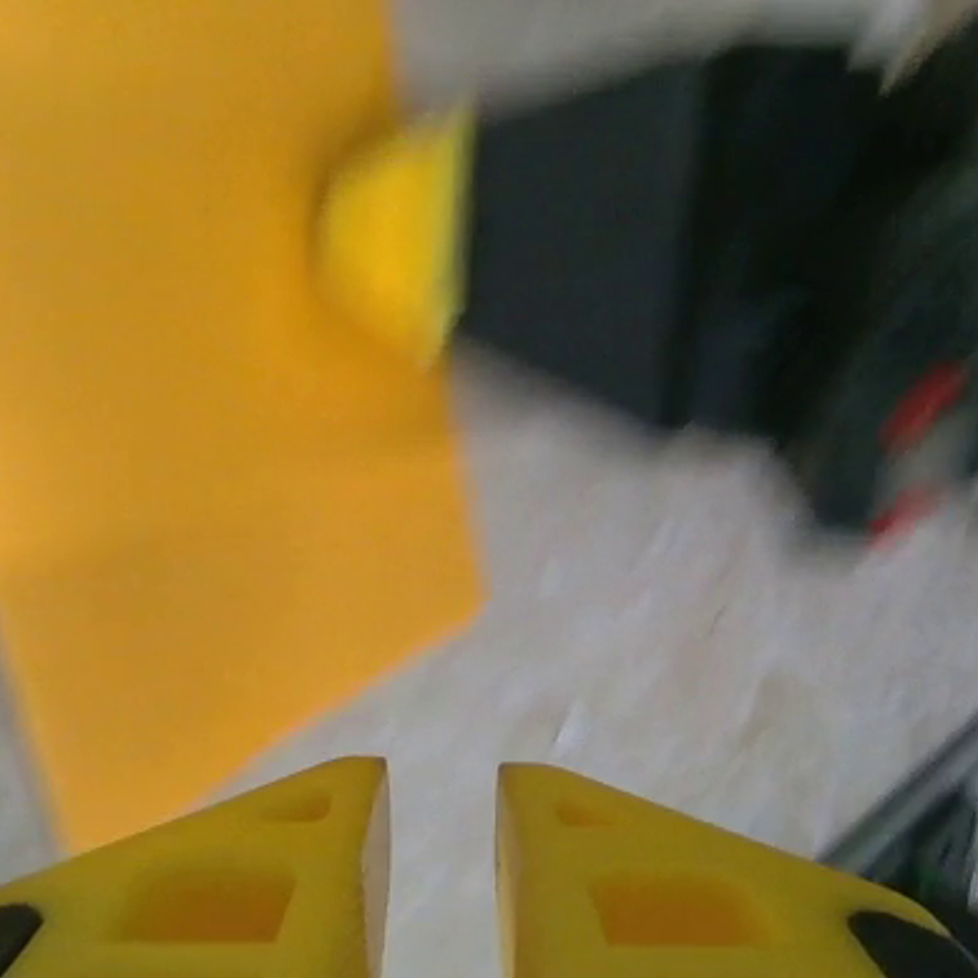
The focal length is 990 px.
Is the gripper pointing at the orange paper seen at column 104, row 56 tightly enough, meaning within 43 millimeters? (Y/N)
N
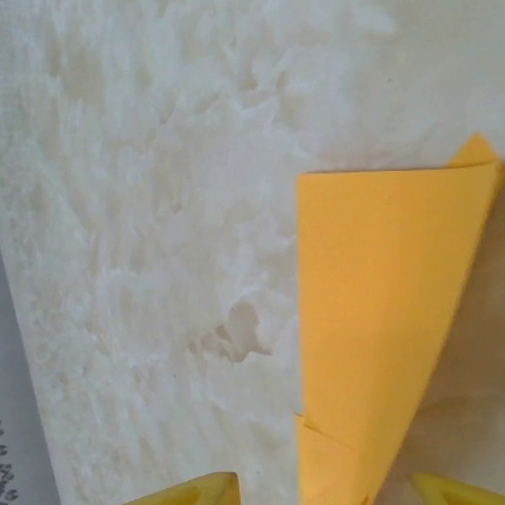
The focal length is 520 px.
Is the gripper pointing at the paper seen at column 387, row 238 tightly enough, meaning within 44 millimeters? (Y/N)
Y
